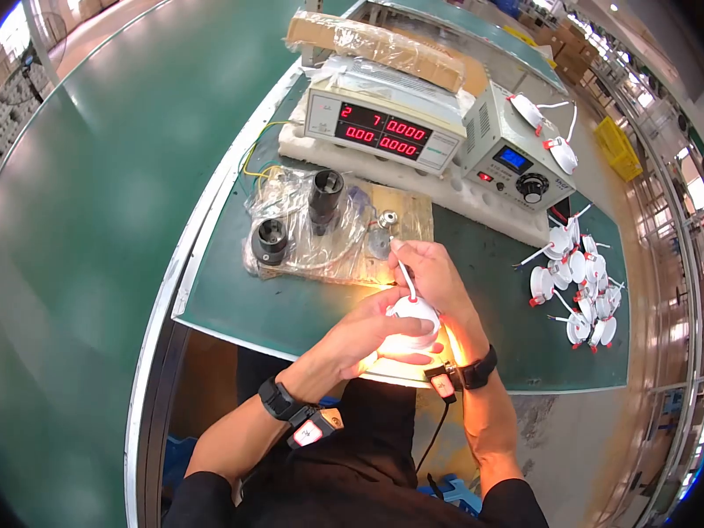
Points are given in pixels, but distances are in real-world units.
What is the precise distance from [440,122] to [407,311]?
0.244m

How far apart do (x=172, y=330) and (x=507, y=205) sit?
634 mm

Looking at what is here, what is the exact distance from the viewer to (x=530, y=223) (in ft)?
1.473

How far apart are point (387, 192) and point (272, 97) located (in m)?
0.335

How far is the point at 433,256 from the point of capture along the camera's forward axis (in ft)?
1.078

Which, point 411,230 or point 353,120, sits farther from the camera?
point 411,230

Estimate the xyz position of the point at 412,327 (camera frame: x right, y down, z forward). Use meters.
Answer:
(0.066, 0.069, 0.283)

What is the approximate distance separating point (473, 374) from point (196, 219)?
1.510 feet

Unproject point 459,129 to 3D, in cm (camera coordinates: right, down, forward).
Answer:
(14.5, -17.8, 30.7)

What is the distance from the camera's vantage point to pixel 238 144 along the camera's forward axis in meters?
0.431

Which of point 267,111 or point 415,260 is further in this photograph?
point 267,111

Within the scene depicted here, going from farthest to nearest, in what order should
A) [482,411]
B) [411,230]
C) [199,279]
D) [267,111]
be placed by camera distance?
1. [267,111]
2. [411,230]
3. [199,279]
4. [482,411]

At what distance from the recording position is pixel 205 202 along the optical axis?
388mm

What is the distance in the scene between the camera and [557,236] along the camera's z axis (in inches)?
17.47

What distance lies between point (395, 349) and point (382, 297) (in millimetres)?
66

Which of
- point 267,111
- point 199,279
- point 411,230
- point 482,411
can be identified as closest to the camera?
point 482,411

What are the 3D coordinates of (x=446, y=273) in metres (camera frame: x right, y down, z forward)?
(0.112, 0.011, 0.306)

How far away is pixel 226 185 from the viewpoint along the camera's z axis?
0.393 meters

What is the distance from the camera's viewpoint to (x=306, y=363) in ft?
0.868

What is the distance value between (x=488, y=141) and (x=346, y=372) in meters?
0.394

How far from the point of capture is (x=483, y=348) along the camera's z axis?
298 millimetres

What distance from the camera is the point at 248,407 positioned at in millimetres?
265

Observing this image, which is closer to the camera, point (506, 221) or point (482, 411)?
point (482, 411)
